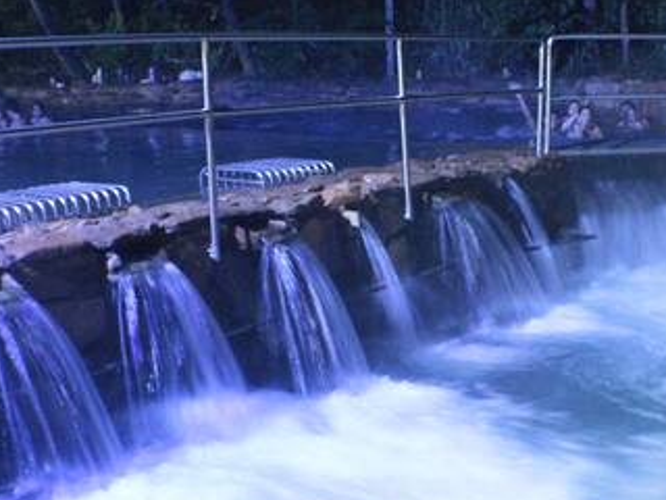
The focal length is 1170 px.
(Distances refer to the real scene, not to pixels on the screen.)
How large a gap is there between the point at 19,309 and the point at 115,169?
4.87 meters

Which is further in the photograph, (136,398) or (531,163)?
(531,163)

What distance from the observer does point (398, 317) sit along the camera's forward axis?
6.43 metres

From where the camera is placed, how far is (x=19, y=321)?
465 cm

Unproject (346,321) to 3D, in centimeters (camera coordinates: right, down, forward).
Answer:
(7, 37, 602)

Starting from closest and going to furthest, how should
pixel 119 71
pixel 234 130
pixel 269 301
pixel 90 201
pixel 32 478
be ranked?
pixel 32 478 < pixel 269 301 < pixel 90 201 < pixel 234 130 < pixel 119 71

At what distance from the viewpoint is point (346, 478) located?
4861 millimetres

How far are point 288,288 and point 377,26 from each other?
33.9 feet

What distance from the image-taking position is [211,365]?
17.7 ft

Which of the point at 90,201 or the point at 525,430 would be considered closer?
the point at 525,430

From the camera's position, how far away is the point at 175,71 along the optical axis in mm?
15247

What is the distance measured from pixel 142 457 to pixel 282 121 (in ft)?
25.4

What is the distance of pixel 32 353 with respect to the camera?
468 centimetres

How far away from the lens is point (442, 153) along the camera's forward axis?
31.7ft

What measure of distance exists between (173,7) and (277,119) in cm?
445

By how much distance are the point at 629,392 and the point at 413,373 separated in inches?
44.8

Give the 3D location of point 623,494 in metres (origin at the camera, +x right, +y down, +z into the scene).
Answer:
(1.17, 0.99, 4.64)

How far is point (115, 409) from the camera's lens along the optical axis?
16.7 feet

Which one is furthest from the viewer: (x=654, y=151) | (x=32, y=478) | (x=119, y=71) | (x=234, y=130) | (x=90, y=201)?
(x=119, y=71)

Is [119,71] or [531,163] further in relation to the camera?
[119,71]

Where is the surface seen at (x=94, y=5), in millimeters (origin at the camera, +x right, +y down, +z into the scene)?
(-3427, -3536, 17191)

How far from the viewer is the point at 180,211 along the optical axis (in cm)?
566

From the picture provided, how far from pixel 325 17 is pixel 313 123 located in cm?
414
